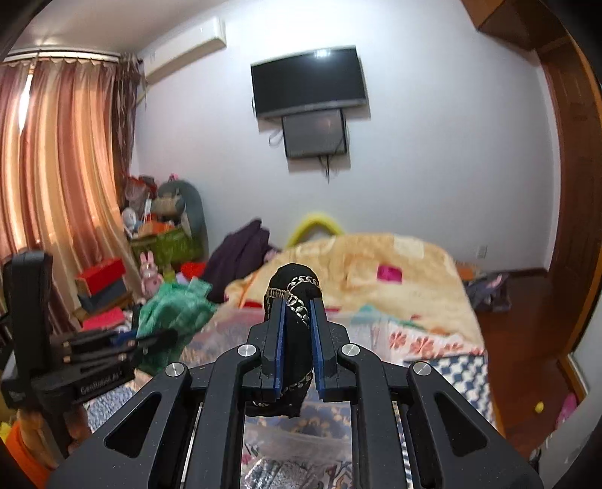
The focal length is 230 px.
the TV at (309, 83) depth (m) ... 1.20
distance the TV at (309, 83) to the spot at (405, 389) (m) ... 1.59
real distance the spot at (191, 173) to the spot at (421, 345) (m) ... 1.90
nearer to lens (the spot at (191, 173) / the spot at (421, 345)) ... spot at (421, 345)
